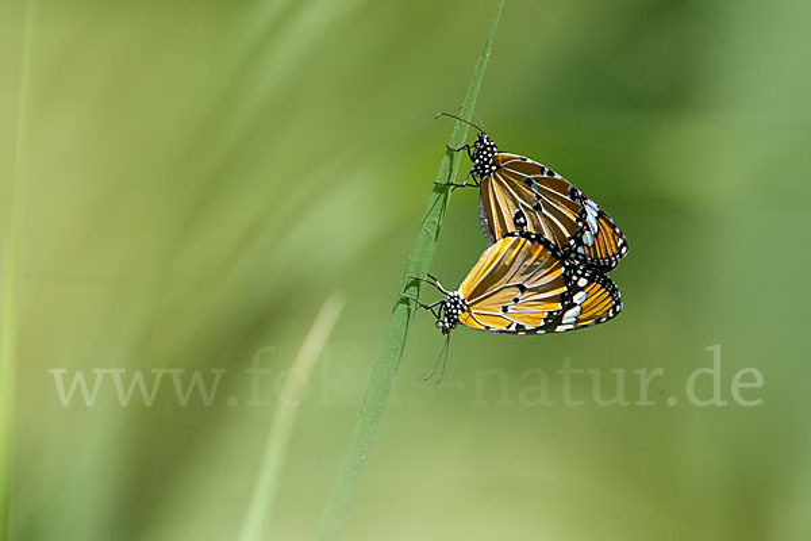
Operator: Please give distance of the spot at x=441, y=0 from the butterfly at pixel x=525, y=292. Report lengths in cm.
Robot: around 9.9 cm
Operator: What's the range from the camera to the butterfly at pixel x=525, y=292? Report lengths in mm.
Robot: around 211 mm
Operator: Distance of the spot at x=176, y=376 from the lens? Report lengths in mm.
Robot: around 250 mm
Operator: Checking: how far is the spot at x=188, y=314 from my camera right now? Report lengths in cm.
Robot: around 25.4 cm
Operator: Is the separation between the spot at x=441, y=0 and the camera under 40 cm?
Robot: yes
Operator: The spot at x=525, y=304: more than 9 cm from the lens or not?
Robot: yes
